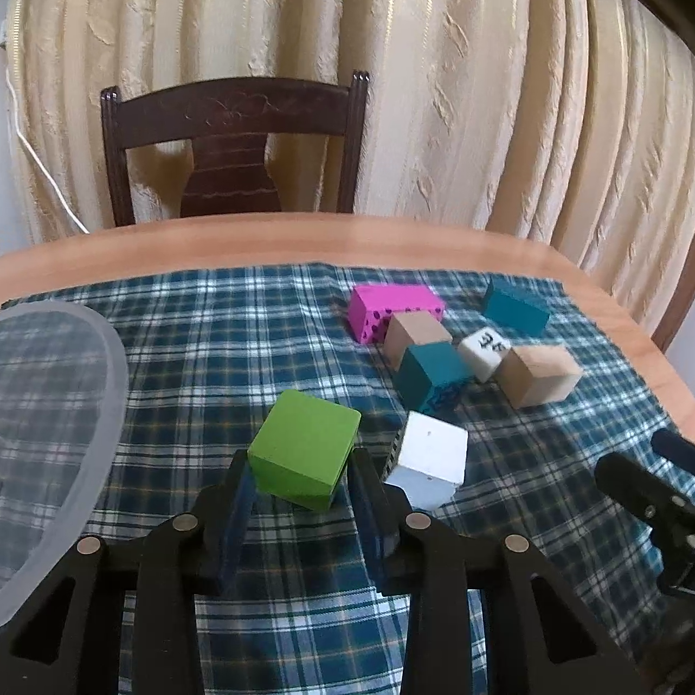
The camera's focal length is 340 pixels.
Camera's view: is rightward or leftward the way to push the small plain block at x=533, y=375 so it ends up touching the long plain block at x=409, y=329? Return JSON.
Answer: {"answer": "leftward"}
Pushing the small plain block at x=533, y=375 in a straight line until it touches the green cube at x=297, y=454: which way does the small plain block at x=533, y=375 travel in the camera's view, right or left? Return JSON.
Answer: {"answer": "left"}
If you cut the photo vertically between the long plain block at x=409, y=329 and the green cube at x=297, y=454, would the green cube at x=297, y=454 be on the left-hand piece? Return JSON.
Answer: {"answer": "yes"}
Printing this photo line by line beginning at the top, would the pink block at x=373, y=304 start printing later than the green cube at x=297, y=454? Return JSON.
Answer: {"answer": "no"}
